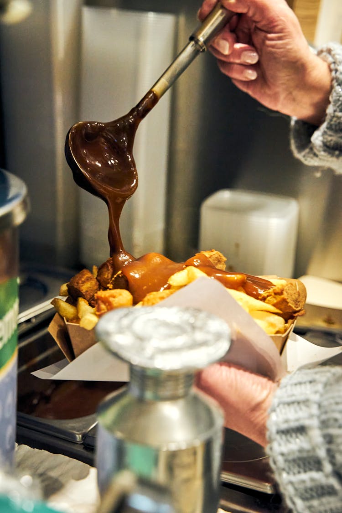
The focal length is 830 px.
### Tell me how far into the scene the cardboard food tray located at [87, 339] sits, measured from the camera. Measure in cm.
About 65.4 cm.

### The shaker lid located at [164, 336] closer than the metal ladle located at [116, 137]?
Yes

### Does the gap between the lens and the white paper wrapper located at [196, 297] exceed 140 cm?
No

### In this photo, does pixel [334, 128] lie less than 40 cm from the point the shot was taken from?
No

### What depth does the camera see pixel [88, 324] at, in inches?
Pixel [88, 324] sits about 25.1 in away.

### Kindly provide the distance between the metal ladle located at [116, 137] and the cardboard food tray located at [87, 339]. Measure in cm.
approx 19.2 cm

